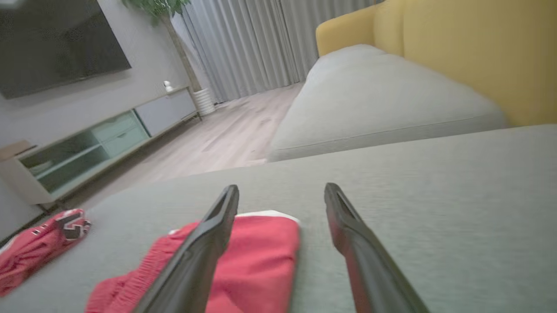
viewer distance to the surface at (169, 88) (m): 2.73
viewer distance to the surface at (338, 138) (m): 0.51
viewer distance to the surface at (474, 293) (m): 0.14
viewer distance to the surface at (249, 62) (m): 3.52
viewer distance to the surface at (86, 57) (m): 1.94
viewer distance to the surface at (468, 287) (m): 0.14
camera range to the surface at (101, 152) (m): 1.83
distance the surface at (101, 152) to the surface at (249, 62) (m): 2.60
